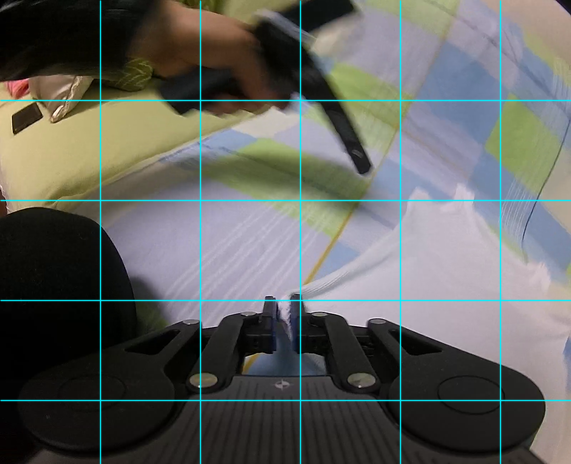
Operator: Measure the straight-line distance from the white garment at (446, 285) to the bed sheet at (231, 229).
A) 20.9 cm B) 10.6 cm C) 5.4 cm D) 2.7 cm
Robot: A
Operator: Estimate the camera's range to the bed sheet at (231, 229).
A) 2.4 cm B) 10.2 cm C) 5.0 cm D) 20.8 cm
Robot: D
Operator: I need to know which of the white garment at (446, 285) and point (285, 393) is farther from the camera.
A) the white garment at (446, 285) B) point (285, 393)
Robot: A
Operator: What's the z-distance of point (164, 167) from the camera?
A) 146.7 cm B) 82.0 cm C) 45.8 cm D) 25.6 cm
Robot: D
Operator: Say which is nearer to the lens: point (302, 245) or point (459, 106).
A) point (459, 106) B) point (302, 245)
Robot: B
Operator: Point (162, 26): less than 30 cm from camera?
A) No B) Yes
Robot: B
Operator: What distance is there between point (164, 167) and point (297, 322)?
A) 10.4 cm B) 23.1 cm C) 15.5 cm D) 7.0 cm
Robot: B
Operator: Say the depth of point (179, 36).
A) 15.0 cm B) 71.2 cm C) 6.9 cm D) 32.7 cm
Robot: A
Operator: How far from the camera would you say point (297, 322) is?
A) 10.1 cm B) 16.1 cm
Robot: A
